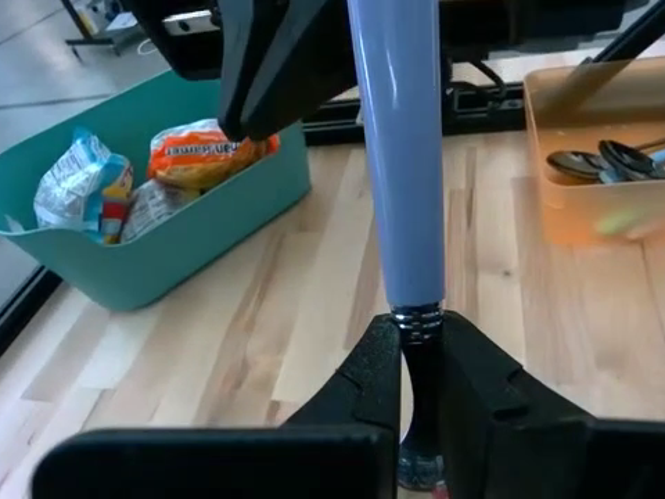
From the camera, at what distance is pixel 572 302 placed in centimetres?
31.3

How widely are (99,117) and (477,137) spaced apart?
15.59 inches

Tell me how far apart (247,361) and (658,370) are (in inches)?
11.18

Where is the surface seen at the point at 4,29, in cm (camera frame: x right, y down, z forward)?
(-332.9, -224.0, 485.0)

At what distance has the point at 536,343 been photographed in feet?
0.981

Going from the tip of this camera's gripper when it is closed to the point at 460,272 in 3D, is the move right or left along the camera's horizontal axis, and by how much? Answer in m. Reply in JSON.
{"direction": "right", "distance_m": 0.086}

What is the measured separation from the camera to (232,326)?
1.250 feet

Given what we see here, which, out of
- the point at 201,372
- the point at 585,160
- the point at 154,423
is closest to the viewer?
the point at 154,423

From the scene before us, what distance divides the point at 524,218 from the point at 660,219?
10.3 cm

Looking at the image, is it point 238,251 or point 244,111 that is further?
point 238,251

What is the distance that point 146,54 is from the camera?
371.9cm

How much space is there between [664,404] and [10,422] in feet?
1.527

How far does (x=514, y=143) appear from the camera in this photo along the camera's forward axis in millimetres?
462

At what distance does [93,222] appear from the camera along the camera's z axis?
38.8cm

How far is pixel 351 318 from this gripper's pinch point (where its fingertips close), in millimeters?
250

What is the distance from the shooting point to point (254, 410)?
0.320 metres

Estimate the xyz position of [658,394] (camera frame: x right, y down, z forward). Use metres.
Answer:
(0.198, 0.088, 0.255)

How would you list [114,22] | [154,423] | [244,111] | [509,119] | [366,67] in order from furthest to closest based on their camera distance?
[114,22]
[509,119]
[154,423]
[244,111]
[366,67]

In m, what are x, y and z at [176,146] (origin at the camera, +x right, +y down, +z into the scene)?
(-0.126, -0.084, 0.377)

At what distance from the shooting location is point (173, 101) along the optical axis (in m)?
0.513

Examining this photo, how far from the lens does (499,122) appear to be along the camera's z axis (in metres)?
0.478

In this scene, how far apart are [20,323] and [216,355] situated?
0.216 meters

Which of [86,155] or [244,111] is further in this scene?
[86,155]

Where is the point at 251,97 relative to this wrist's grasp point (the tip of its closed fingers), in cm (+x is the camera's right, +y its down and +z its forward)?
(-4.8, -7.5, 5.9)

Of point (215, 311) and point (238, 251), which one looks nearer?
point (215, 311)

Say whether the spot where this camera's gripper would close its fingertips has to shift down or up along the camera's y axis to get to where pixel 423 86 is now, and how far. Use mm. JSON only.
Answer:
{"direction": "up", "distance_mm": 51}

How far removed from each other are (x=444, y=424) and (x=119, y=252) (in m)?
0.345
